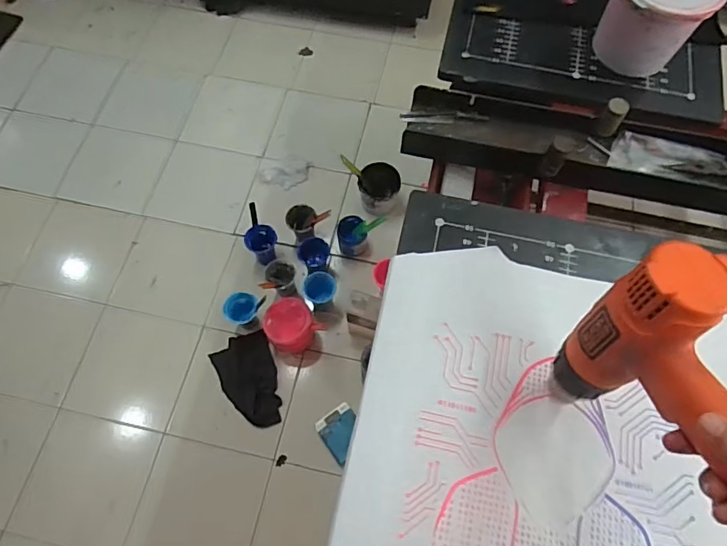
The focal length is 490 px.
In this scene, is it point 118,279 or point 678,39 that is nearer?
point 678,39

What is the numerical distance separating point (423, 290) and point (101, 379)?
4.203 ft

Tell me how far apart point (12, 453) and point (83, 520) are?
29.6 centimetres

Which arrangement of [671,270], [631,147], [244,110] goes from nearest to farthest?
[671,270], [631,147], [244,110]

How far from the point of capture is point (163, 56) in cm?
199.6

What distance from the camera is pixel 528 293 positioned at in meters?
0.575

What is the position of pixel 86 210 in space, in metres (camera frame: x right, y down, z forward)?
(-0.893, -0.202, 1.607)

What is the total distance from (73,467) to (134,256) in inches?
25.19

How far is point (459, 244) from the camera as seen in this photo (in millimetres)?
605

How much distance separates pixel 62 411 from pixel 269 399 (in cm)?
61.1

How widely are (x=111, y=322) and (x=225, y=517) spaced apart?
2.279ft

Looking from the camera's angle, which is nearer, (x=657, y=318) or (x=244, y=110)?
(x=657, y=318)

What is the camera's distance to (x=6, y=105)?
1.904 metres

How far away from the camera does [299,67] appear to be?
6.413 feet

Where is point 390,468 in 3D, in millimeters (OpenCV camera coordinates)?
(28, 199, 502)

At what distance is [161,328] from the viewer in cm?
152.6

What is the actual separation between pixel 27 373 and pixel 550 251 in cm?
156.5

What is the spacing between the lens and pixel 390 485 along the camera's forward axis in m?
0.496

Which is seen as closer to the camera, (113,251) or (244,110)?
(113,251)

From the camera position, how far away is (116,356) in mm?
1515

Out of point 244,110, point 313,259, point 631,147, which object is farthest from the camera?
point 244,110

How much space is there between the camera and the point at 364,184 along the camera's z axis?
155.4 cm

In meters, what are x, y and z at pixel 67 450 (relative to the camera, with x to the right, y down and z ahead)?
(-0.838, 0.503, 1.415)
